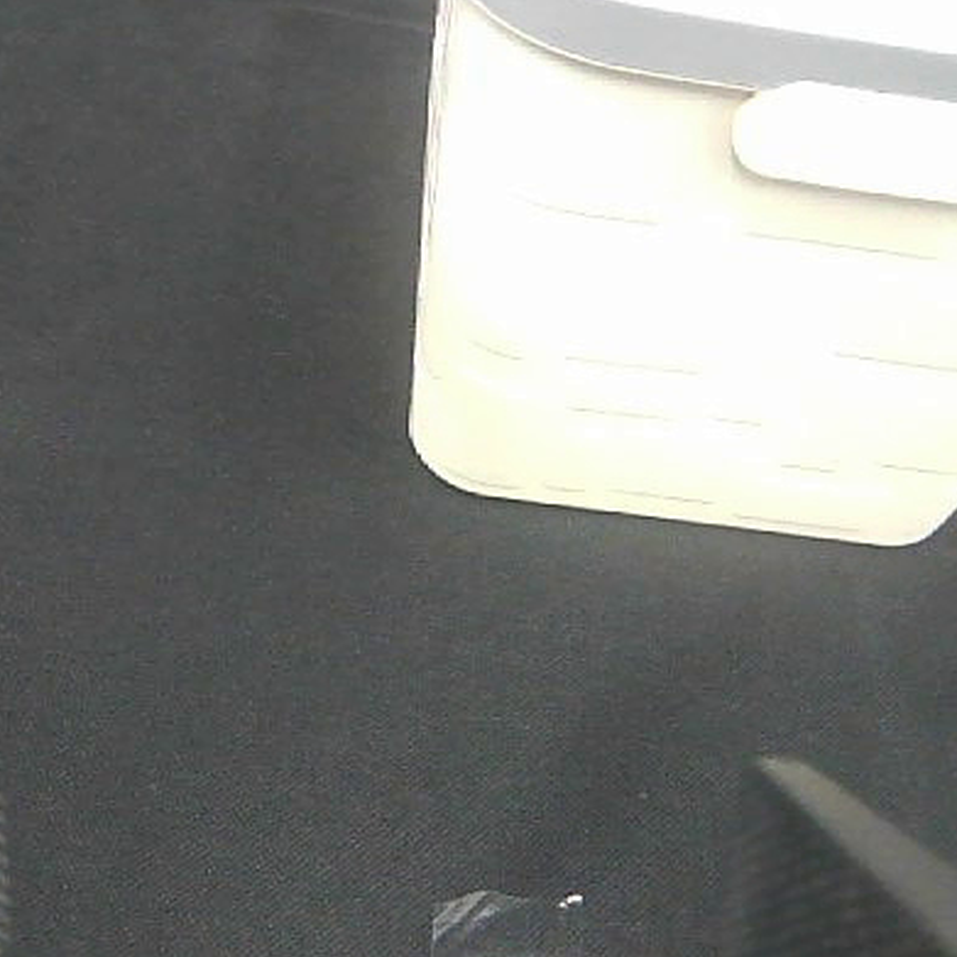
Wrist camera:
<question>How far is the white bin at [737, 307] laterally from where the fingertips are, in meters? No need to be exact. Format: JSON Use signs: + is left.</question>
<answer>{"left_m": -0.12}</answer>
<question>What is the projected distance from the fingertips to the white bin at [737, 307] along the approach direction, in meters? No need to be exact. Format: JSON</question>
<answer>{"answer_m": 0.27}</answer>
